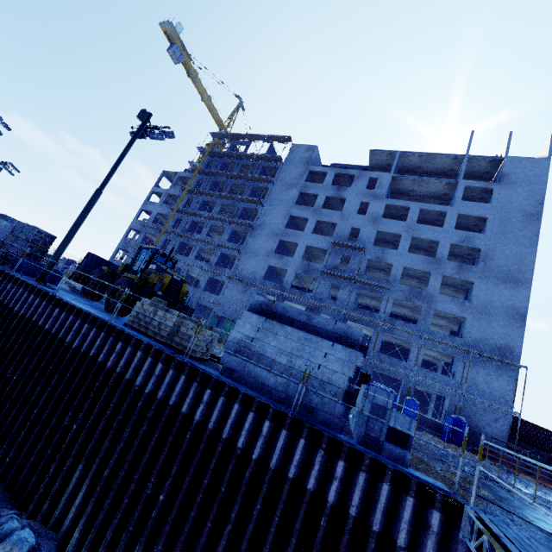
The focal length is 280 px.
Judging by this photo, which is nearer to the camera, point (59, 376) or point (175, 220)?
point (59, 376)

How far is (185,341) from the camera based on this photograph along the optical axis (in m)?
10.1

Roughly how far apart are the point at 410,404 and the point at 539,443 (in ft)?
65.3

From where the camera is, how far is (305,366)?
8195 millimetres

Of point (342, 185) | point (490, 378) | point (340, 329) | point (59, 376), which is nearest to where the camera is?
point (340, 329)

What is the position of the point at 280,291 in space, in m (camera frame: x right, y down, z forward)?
(0.57, 1.81, 33.12)

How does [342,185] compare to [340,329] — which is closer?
[340,329]

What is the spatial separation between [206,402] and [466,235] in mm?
33494

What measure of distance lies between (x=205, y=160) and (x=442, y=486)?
52428 mm

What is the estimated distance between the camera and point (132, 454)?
26.5 feet

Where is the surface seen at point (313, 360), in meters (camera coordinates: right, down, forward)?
(1.11, 2.50, 8.20)

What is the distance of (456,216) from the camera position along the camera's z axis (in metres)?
31.9

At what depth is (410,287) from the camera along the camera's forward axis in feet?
99.9

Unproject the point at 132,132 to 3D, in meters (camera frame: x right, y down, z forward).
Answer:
(-8.87, -8.87, 17.05)

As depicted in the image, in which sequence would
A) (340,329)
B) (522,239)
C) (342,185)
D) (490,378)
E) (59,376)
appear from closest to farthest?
1. (340,329)
2. (59,376)
3. (490,378)
4. (522,239)
5. (342,185)

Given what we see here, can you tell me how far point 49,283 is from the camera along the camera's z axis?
17031 mm

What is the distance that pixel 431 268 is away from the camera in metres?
30.5

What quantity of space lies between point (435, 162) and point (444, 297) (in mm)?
19600

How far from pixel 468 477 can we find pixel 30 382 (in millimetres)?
16140

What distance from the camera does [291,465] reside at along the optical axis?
6742mm

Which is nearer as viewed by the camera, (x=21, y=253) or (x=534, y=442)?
(x=21, y=253)

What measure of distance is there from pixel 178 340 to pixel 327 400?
5.77 m

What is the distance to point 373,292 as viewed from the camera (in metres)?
31.4
